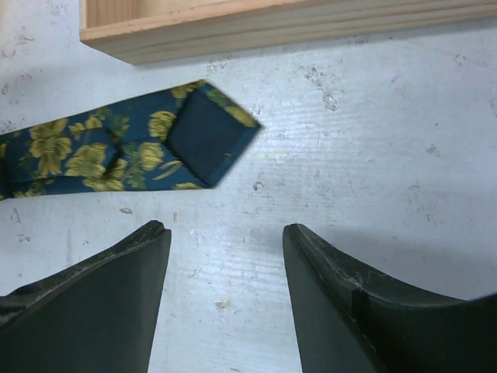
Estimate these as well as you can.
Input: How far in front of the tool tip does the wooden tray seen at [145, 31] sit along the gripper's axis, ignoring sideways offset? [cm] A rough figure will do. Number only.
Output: 10
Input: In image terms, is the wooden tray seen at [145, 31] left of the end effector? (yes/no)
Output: yes
